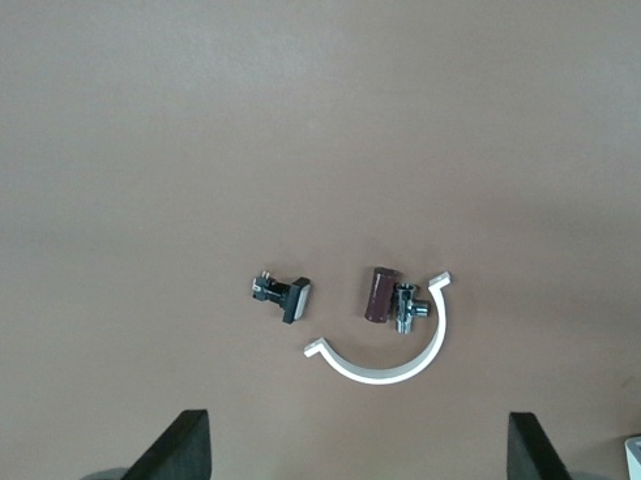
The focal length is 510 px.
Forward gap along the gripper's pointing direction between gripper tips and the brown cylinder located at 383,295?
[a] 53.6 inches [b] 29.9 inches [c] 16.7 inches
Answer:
c
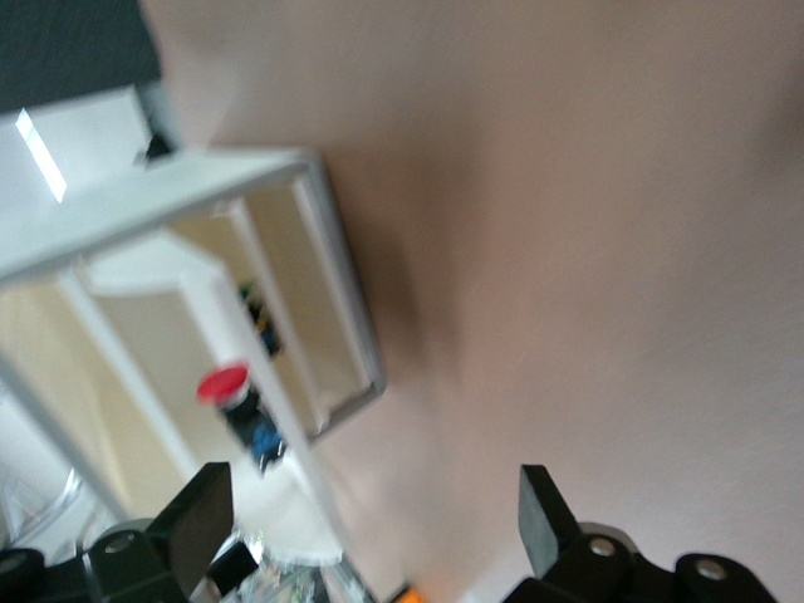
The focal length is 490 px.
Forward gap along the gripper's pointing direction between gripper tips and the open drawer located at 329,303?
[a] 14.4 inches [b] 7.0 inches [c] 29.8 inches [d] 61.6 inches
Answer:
a
